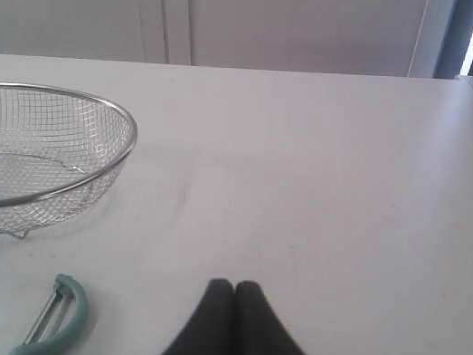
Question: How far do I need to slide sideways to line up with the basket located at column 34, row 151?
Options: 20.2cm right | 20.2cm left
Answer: 20.2cm left

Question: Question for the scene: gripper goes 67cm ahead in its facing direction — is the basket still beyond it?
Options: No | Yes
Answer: No

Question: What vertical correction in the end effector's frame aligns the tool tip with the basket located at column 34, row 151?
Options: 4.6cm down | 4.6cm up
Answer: 4.6cm down

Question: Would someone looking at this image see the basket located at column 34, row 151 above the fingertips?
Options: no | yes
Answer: yes

